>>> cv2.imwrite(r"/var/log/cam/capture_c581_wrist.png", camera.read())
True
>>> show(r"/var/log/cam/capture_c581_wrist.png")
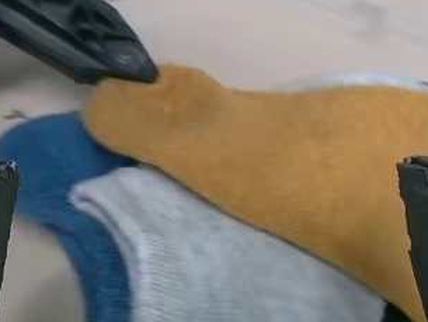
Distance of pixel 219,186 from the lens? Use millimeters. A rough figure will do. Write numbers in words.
One hundred sixty-three millimetres.
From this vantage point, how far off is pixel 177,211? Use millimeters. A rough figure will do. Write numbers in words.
One hundred fifty-six millimetres.
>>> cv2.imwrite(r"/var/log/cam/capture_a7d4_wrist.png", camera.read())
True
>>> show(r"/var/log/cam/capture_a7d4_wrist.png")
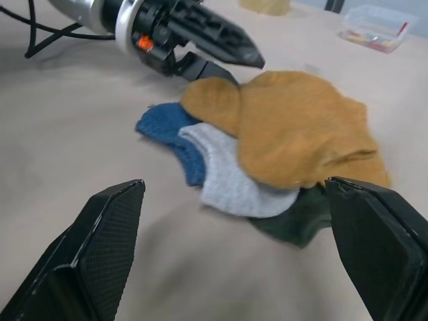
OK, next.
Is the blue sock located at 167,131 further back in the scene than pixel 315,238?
Yes.
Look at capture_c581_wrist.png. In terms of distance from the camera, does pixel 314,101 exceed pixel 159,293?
Yes.
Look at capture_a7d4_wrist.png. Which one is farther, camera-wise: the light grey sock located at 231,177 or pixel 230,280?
The light grey sock located at 231,177.
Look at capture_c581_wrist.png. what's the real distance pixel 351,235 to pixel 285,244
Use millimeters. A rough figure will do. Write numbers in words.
Eighteen millimetres.
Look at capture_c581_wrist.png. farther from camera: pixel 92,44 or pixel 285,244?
Pixel 92,44.
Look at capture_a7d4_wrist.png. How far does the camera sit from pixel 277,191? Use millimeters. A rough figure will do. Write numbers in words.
One hundred sixty millimetres.
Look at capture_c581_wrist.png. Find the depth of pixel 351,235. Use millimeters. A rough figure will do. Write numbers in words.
One hundred fifty-five millimetres.
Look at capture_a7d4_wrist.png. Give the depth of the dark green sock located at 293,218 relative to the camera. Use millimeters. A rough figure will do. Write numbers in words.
One hundred fifty-eight millimetres.
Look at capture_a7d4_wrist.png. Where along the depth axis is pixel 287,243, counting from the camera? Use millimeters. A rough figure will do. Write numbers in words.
One hundred fifty-three millimetres.
